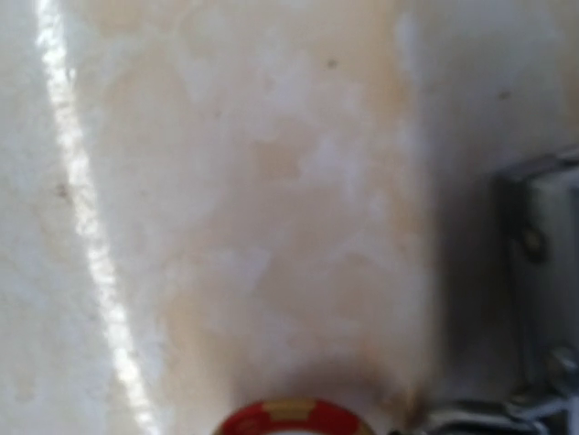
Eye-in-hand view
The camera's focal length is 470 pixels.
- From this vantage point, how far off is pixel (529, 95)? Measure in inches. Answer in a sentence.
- The distance between the lens and pixel (529, 95) is 4.1 inches.
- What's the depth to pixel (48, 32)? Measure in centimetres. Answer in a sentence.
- Pixel (48, 32) lies at roughly 9.6 centimetres from the camera.
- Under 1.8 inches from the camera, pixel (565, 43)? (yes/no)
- No
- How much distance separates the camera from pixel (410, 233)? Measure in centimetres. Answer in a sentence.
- Pixel (410, 233) is at a depth of 10.9 centimetres.
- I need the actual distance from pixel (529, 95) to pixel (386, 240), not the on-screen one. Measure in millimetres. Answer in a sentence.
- The estimated distance from pixel (386, 240) to pixel (529, 95) is 50 millimetres.
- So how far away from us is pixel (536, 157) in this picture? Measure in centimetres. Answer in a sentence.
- The distance between the lens and pixel (536, 157) is 10.8 centimetres.
